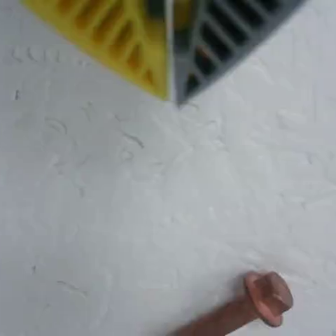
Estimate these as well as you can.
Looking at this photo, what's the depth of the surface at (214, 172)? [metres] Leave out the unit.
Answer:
0.181
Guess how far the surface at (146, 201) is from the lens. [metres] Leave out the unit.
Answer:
0.181
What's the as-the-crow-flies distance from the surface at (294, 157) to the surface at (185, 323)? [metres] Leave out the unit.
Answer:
0.116
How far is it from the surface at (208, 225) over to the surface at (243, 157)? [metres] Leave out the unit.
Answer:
0.044
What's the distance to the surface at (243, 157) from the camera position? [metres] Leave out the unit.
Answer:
0.181
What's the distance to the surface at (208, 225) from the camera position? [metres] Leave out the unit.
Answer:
0.182
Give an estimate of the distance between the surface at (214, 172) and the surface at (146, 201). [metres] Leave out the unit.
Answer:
0.042
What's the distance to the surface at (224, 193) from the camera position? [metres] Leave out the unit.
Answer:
0.182
